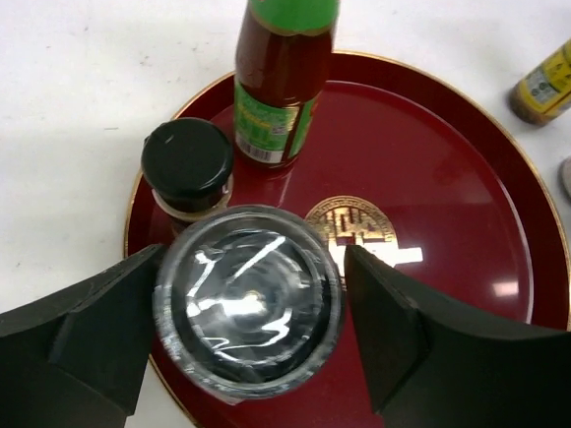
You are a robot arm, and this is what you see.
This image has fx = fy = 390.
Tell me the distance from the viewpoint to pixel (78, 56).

30.0 cm

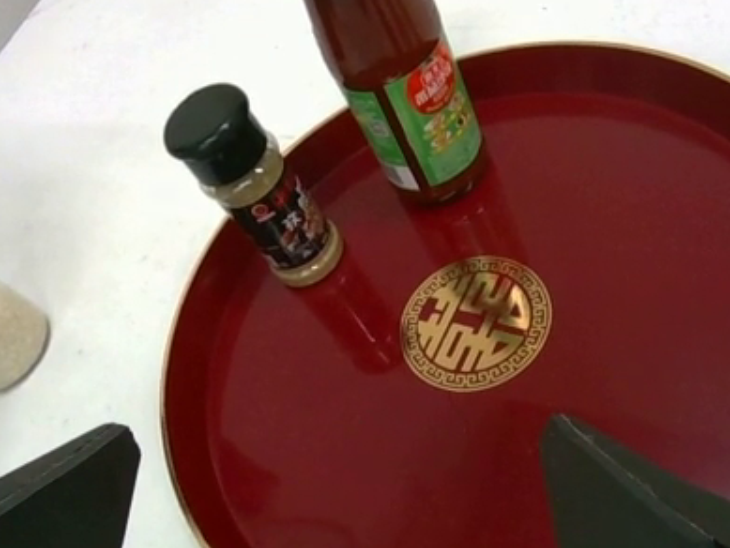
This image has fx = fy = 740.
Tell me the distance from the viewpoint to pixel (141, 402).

39.0 cm

